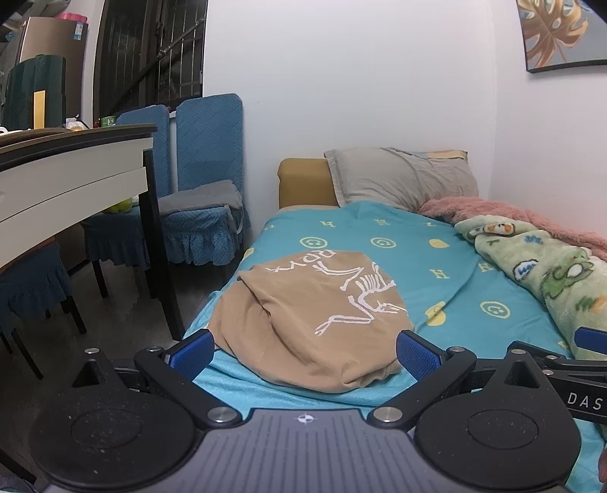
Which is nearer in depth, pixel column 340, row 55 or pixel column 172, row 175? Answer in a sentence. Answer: Of pixel column 340, row 55 and pixel column 172, row 175, the shallower in depth is pixel column 340, row 55.
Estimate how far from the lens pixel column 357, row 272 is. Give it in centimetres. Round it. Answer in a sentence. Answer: Pixel column 357, row 272 lies at roughly 46 centimeters from the camera.
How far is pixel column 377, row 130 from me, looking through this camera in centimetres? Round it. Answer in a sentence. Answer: The depth of pixel column 377, row 130 is 117 centimeters.
